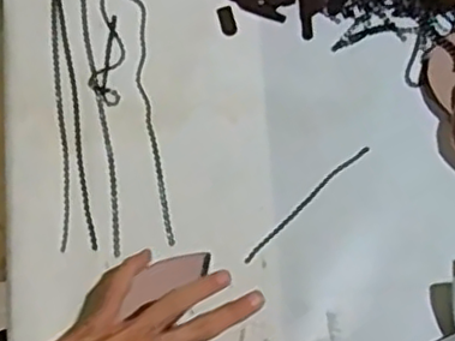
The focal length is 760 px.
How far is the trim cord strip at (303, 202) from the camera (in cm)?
63.7
